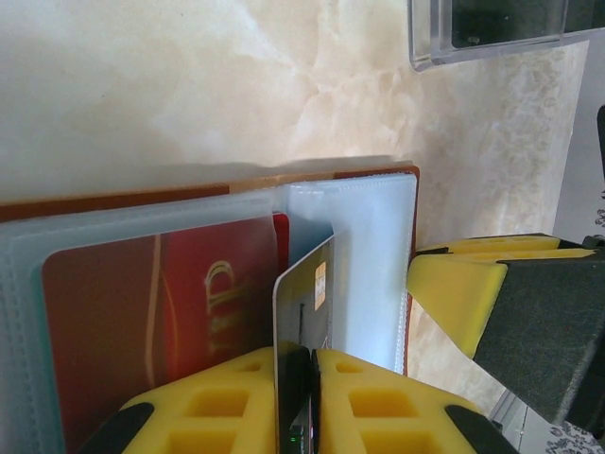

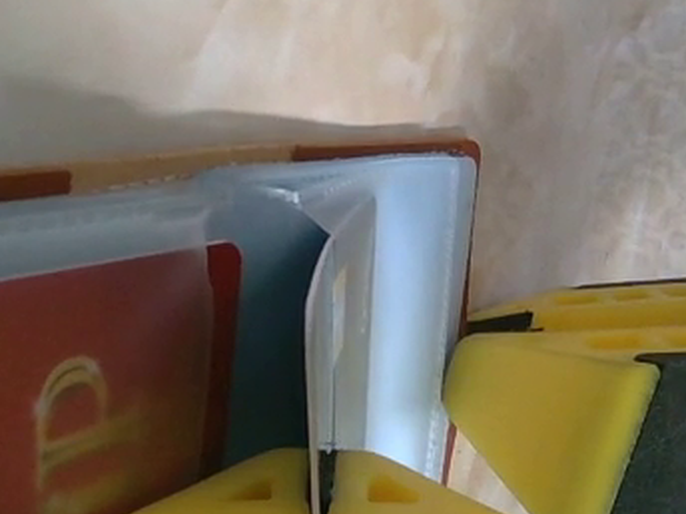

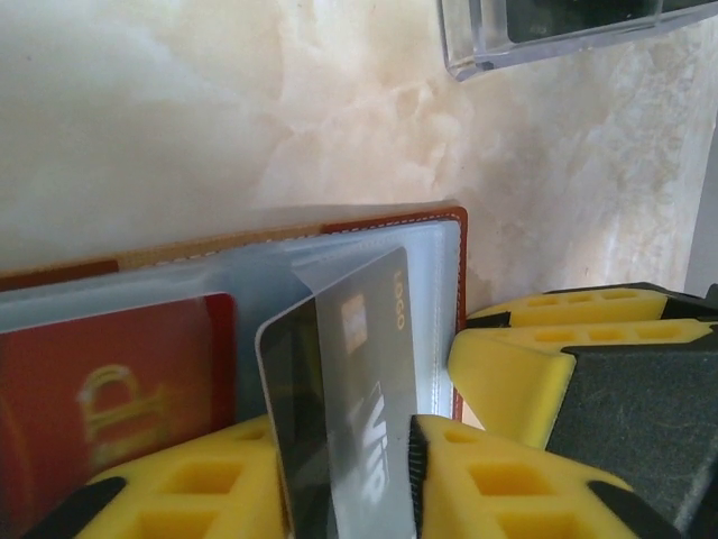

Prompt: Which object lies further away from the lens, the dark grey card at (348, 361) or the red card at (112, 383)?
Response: the dark grey card

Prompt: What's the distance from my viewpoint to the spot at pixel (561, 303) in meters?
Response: about 0.145 meters

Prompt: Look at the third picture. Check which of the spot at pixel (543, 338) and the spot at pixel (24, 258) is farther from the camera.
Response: the spot at pixel (543, 338)

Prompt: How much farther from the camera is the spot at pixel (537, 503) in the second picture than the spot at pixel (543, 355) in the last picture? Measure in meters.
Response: 0.027 meters

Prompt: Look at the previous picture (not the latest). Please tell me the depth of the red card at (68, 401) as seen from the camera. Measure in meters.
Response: about 0.073 meters

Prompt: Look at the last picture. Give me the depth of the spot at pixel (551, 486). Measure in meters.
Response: about 0.063 meters

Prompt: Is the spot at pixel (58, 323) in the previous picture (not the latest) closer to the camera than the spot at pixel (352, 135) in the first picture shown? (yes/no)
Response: yes

